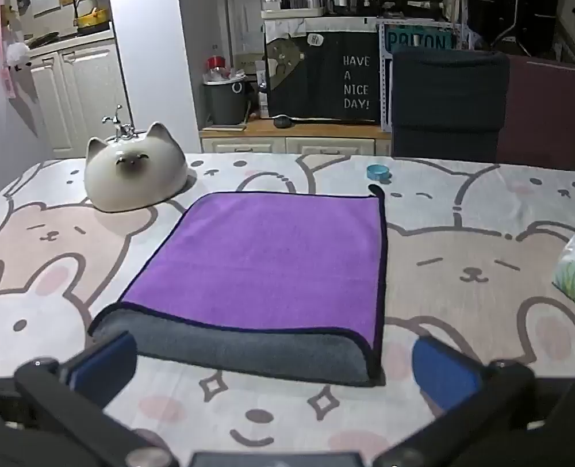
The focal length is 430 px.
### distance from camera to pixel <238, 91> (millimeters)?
Measured from the camera, pixel <238, 91> is 2353 mm away.

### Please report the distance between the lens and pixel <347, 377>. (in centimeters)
The depth of pixel <347, 377> is 36.4 cm.

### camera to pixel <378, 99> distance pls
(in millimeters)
From where the picture was taken, pixel <378, 99> is about 2192 mm away.

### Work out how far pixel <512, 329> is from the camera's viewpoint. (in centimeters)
The camera sees pixel <512, 329> at a depth of 40.0 cm.

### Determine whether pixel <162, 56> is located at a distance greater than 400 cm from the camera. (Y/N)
N.

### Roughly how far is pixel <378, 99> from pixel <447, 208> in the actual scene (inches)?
Taking depth into account, pixel <378, 99> and pixel <447, 208> are 68.7 in apart.

